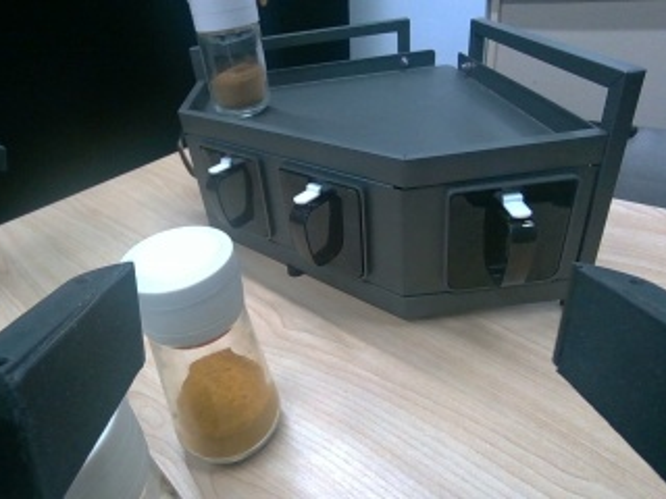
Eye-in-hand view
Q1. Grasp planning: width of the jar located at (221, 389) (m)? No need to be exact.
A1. 0.05 m or so.

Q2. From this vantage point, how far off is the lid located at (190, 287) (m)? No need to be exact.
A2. The lid located at (190, 287) sits about 0.19 m away.

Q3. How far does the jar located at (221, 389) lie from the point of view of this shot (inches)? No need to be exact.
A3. Its depth is about 9 in.

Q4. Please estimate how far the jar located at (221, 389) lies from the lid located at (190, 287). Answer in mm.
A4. roughly 66 mm

